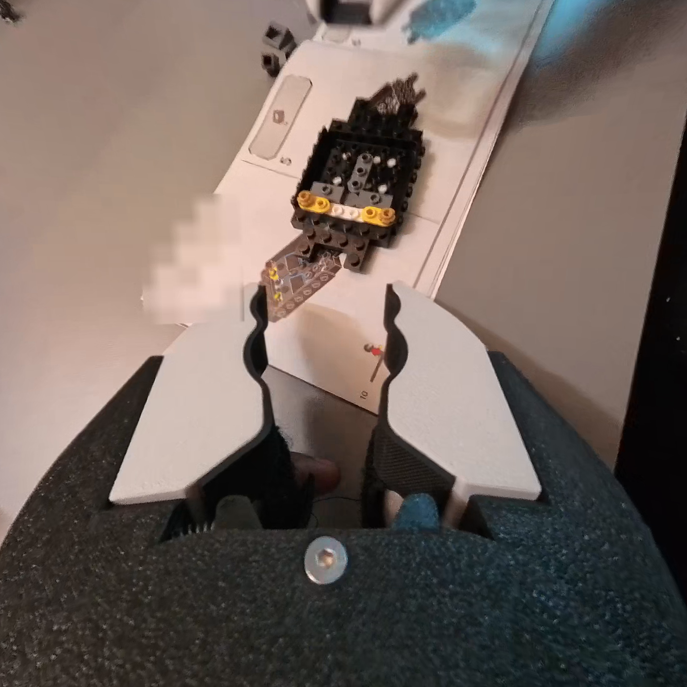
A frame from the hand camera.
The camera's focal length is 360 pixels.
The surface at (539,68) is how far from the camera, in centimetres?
Maybe 18.7 centimetres.
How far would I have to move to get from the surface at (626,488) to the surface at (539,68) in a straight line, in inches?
My estimate is 8.1 inches.
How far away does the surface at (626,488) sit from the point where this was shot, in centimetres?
It's roughly 13.6 centimetres from the lens.
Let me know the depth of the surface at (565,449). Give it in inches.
The surface at (565,449) sits about 2.8 inches away.
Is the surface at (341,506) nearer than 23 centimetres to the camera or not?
yes
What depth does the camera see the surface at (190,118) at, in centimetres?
20.6 centimetres from the camera.
